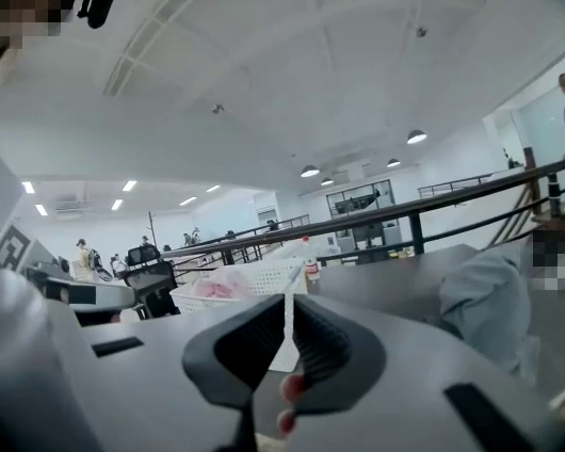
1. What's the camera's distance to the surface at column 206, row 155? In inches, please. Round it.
118 inches.
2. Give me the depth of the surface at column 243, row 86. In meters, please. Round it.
2.42 meters from the camera.
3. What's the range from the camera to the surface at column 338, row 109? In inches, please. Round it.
That's 132 inches.
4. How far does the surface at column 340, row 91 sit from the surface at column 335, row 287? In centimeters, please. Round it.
Around 403 centimeters.
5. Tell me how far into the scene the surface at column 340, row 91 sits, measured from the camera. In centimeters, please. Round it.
Looks like 278 centimeters.
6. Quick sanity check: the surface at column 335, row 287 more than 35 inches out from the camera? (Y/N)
N
